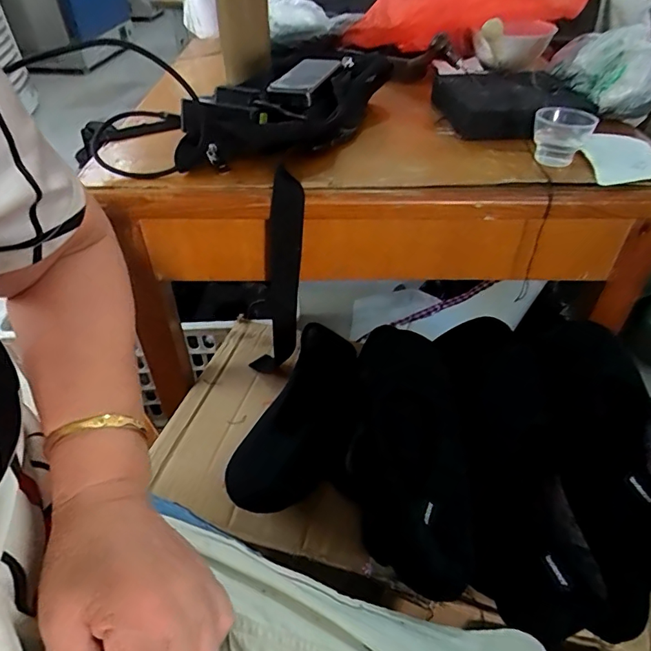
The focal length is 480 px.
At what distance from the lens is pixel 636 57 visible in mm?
528

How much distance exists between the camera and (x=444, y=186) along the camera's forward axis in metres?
0.44

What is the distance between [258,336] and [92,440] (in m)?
0.44

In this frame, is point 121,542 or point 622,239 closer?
point 121,542

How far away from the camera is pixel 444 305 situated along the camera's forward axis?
100.0 centimetres

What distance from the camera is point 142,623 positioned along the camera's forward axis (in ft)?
0.74

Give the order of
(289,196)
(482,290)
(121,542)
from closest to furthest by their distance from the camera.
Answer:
(121,542), (289,196), (482,290)

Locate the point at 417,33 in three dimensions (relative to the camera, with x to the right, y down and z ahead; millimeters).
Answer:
(132, -419, 687)

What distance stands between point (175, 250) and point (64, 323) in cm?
21.8

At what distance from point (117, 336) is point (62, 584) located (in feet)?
0.49

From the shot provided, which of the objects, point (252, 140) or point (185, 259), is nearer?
point (252, 140)

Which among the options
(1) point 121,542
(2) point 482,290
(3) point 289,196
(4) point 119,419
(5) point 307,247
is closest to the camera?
(1) point 121,542

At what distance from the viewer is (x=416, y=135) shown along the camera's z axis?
0.54 m

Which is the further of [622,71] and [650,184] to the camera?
[622,71]

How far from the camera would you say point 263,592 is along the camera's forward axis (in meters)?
0.32

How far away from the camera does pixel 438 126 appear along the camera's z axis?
570 mm

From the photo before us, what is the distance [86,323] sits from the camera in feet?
1.04

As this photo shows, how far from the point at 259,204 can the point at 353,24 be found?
476mm

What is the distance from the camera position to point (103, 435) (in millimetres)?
287

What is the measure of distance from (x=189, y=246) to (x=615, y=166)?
0.47m

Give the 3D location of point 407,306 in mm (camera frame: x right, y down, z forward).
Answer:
(182, -42, 1056)

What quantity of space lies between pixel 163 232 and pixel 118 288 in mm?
165

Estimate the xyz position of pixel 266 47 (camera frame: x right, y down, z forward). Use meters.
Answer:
(-0.080, -0.377, 0.647)
